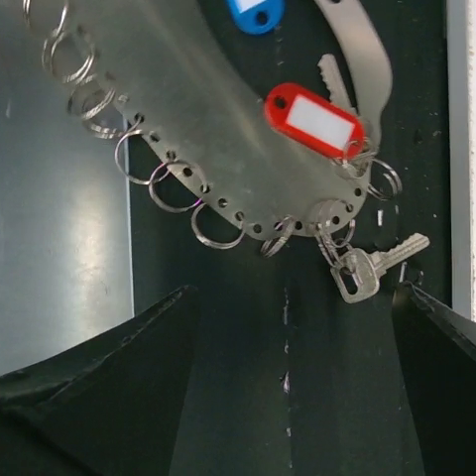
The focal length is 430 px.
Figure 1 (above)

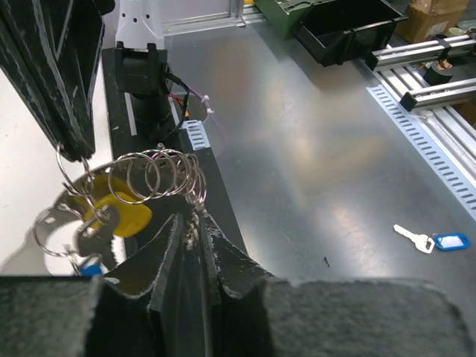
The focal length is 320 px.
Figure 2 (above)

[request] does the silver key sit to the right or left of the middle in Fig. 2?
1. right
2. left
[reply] 1
